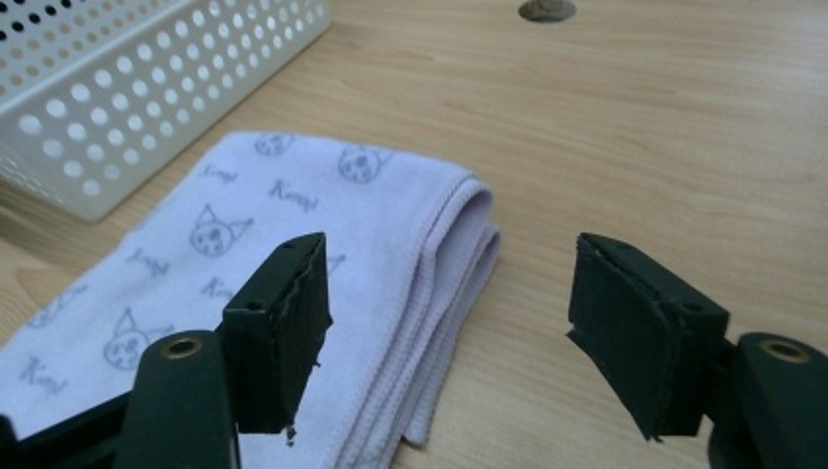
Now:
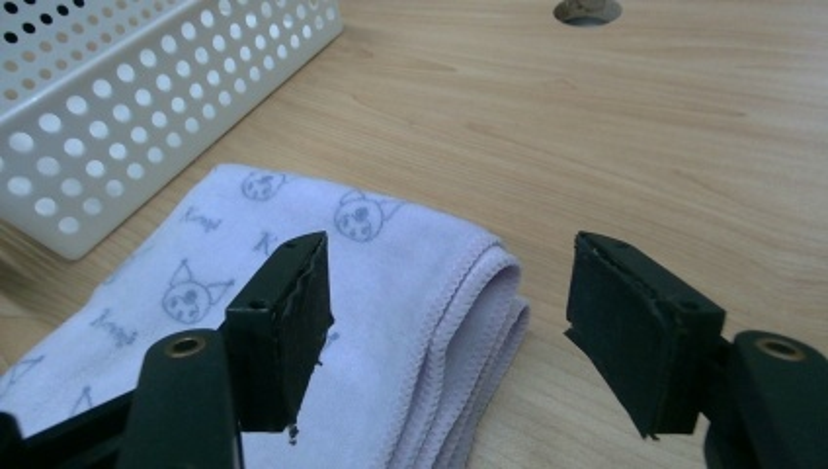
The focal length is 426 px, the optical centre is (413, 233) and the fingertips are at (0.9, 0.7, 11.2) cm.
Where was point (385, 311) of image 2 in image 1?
[384, 234]
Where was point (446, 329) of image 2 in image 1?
[434, 237]
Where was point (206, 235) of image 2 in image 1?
[225, 185]
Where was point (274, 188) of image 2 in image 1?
[284, 145]
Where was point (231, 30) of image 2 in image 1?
[220, 28]
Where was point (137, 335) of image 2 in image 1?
[169, 266]
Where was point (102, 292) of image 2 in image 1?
[131, 237]
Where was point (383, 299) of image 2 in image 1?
[382, 225]
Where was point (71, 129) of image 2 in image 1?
[74, 115]
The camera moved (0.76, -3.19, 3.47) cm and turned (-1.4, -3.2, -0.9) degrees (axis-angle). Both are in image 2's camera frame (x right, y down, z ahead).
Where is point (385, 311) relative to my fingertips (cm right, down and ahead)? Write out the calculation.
Match in image 1: (384, 234)
Lens distortion: small
Corrected for the turn = (384, 234) rotated by (1.4, 3.2, 0.9) degrees = (408, 223)
Shift in y = 223 - 311 = -88 px
Pixels from centre = 223 - 233 = -10 px
Depth = (focal length × move down - pixels from centre × move ahead) / shift = (426 × (-3.19) - (-10) × 3.47) / (-88) = (-1358.94 - (-34.7)) / (-88) = -1324.24 / (-88) = 15.0 cm
Right of the camera = (x - centre x) × depth / focal length = (385 - 413) × 15.0 / 426 = -1.0 cm
Down from the camera = (y - centre y) × depth / focal length = (311 - 233) × 15.0 / 426 = 2.7 cm
From the fingertips = (right, down, depth) - fingertips = (-1.0, 2.7, 15.0) - (0.9, 0.7, 11.2) = (-1.9, 2.0, 3.8) cm
Between the fingers? no
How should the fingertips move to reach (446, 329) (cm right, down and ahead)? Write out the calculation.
Match in image 1: (434, 237)
Lens distortion: small
Corrected for the turn = (434, 237) rotated by (1.4, 3.2, 0.9) degrees = (458, 227)
Shift in y = 227 - 329 = -102 px
Pixels from centre = 227 - 233 = -6 px
Depth = (focal length × move down - pixels from centre × move ahead) / shift = (426 × (-3.19) - (-6) × 3.47) / (-102) = (-1358.94 - (-20.82)) / (-102) = -1338.12 / (-102) = 13.1 cm
Right of the camera = (x - centre x) × depth / focal length = (446 - 413) × 13.1 / 426 = 1.0 cm
Down from the camera = (y - centre y) × depth / focal length = (329 - 233) × 13.1 / 426 = 3.0 cm
From the fingertips = (right, down, depth) - fingertips = (1.0, 3.0, 13.1) - (0.9, 0.7, 11.2) = (0.1, 2.3, 1.9) cm
Between the fingers? no
